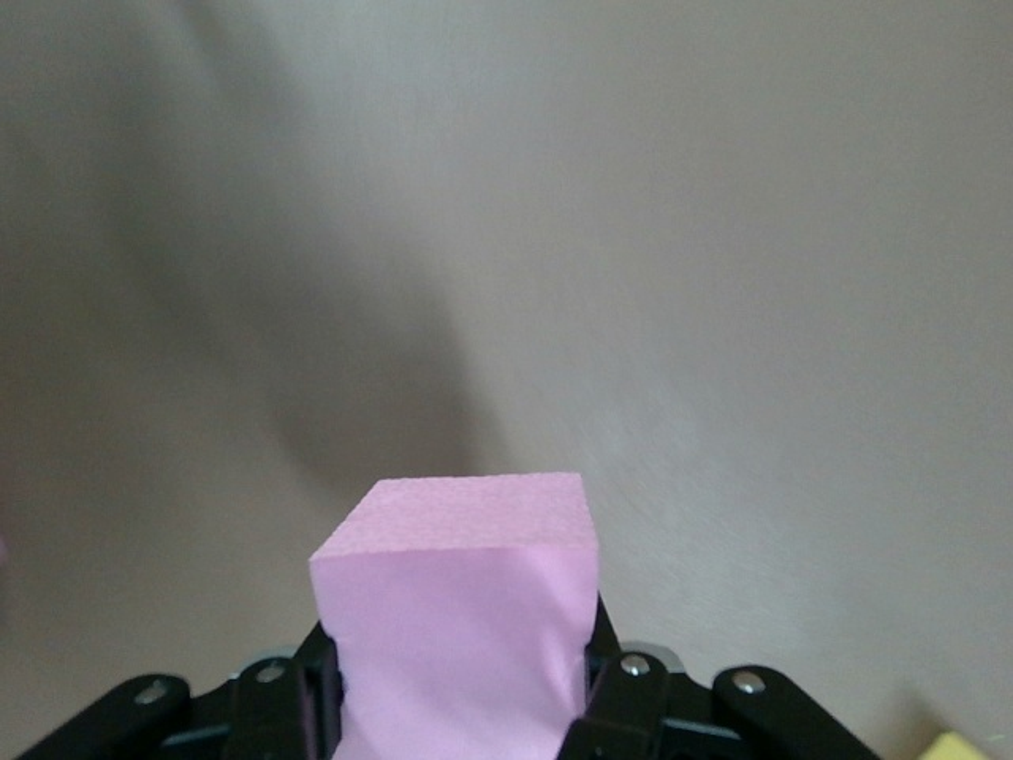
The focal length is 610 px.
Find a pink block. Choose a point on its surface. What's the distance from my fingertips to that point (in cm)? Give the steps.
Where the fingertips would meet: at (469, 605), depth: about 16.4 cm
Pink block: at (455, 585), depth: about 12.0 cm
Forward = object depth - fingertip depth = 12.0 - 16.4 = -4.4 cm
Right of the fingertips: about 0.0 cm
Down from the fingertips: about -2.0 cm
Total distance = sqrt(forward^2 + right^2 + down^2) = sqrt((-4.4)^2 + 0.0^2 + (-2.0)^2) = 4.8 cm
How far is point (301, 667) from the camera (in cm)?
11.6
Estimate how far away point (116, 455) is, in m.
0.267
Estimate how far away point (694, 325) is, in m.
0.274
